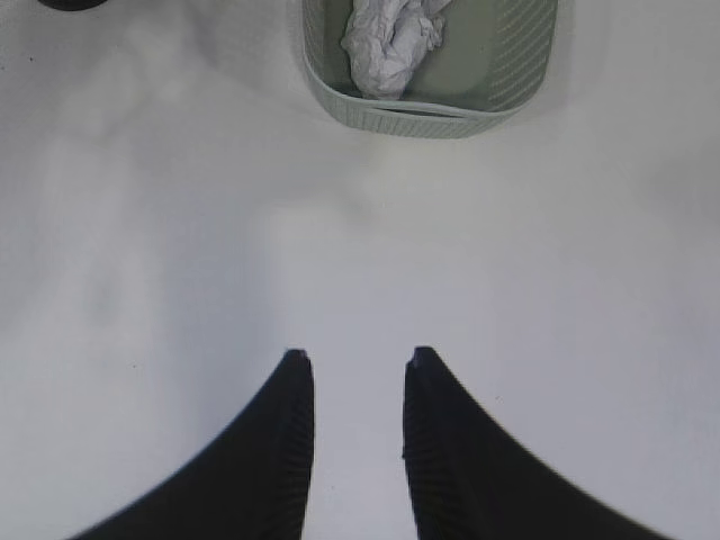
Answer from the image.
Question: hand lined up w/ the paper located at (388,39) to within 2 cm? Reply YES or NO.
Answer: NO.

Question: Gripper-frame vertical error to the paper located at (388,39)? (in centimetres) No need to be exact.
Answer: 5 up

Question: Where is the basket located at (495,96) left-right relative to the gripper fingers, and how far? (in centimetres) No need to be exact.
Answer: 11 to the right

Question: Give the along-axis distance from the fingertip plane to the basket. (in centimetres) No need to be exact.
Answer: 30

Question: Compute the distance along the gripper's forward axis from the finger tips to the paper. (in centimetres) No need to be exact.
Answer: 30

